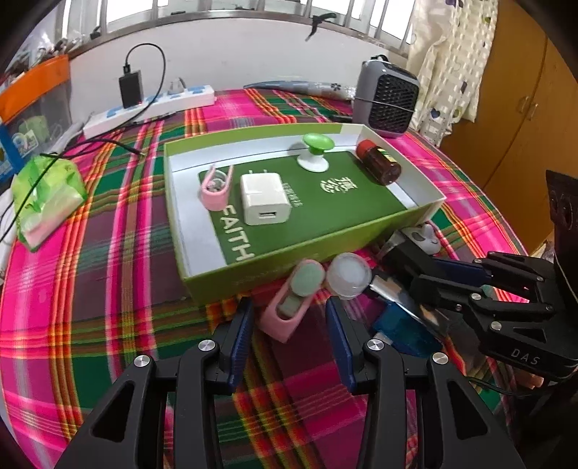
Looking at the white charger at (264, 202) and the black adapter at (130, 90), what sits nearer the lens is the white charger.
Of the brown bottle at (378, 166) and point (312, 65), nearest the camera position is the brown bottle at (378, 166).
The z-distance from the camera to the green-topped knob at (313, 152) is 0.208 m.
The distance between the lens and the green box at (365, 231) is 0.142 m.
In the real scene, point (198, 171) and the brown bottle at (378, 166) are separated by 0.186 m, point to point.
